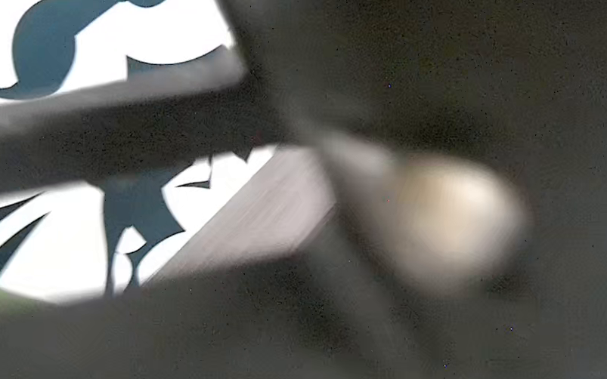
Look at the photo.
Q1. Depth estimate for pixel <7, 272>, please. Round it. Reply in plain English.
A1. Around 57cm.

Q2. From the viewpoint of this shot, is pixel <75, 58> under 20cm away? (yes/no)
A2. No.

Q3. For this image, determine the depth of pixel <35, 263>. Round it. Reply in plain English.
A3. Pixel <35, 263> sits about 59cm away.

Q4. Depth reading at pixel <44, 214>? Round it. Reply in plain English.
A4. I'd estimate 58cm.

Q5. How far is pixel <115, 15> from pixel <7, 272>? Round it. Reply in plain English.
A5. Approximately 29cm.

